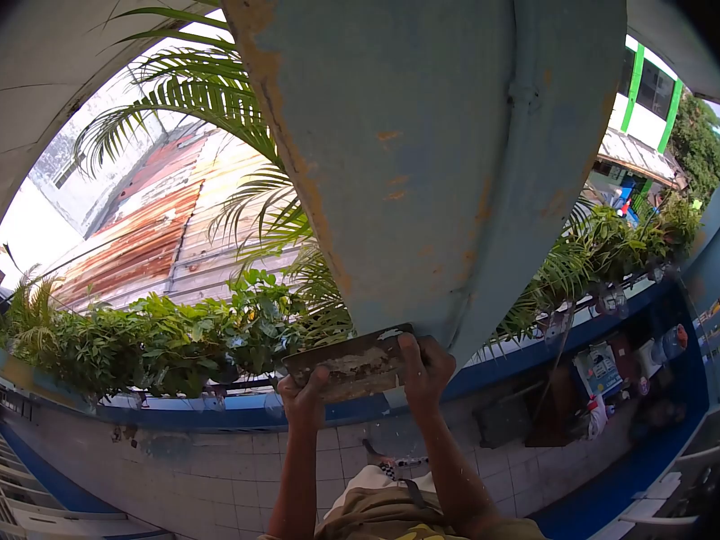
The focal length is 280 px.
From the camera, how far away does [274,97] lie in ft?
0.35

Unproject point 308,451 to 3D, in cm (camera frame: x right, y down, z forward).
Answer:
(-8.0, 29.8, 37.9)

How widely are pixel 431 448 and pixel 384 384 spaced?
13.2cm

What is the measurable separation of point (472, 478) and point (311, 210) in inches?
17.84

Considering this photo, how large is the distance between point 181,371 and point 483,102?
1.43m

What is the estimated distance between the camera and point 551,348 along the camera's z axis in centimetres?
132.5

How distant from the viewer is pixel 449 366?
35.4 cm

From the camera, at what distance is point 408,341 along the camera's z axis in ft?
1.18

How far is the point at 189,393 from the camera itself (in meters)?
1.20

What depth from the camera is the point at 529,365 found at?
1475 millimetres

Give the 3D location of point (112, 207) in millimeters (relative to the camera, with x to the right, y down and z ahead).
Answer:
(-6572, -1781, 5037)

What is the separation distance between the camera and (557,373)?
1.41m

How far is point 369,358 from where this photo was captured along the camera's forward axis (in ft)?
1.26

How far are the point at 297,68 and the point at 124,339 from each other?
5.105 feet

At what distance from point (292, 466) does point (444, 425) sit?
25.0 centimetres

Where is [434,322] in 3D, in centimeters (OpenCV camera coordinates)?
(10.7, 7.4, 38.3)

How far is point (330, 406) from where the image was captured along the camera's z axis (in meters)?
2.15
